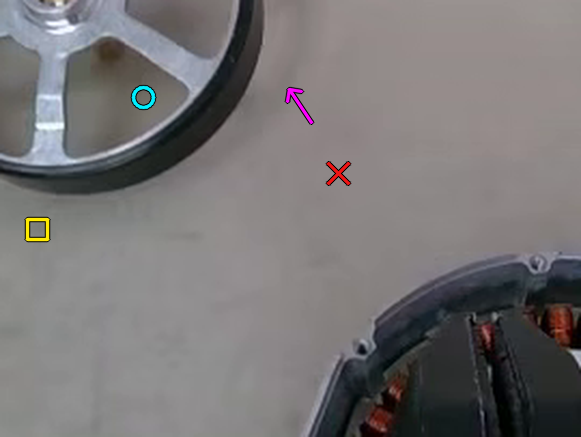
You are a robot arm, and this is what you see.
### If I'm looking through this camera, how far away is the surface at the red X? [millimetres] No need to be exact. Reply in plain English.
Estimated at 190 millimeters.

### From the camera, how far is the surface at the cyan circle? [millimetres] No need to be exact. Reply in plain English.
It's 208 millimeters away.

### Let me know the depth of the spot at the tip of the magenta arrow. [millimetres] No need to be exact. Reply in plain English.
It's 204 millimeters away.

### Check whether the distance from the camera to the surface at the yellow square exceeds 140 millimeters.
yes

